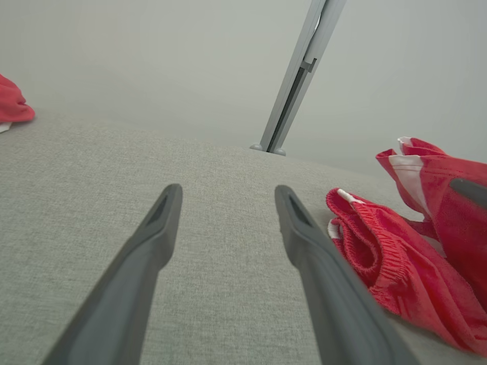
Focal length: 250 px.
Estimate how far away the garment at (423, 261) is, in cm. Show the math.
Physical size ≈ 13.9 cm
Edge pixels: (404, 318), (460, 159)
Apparent size = √((460 - 404)² + (318 - 159)²) = 169 px
Distance from the camera = focal length × physical size / apparent size = 250 × 13.9 / 169 = 20.6 cm
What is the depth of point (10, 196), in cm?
21.0
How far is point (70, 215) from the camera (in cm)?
20.9
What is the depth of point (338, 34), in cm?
58.5
